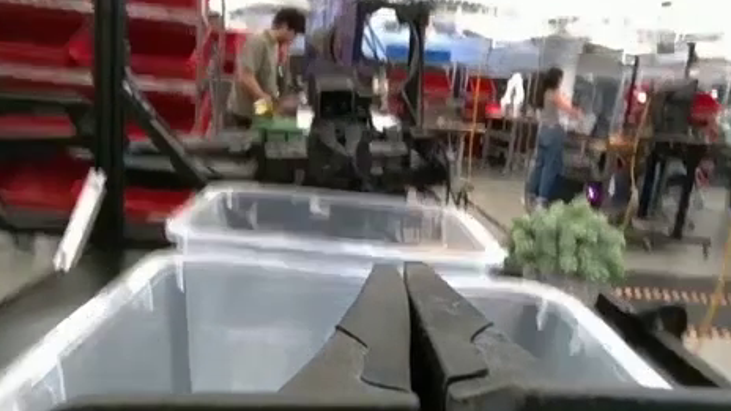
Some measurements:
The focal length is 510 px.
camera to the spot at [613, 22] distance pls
Roughly 508.4 centimeters.
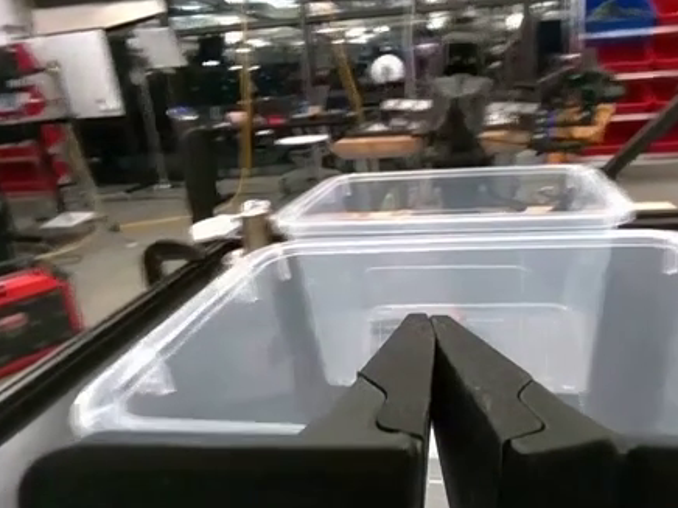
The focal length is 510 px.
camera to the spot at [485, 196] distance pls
Roughly 50.7 centimeters.
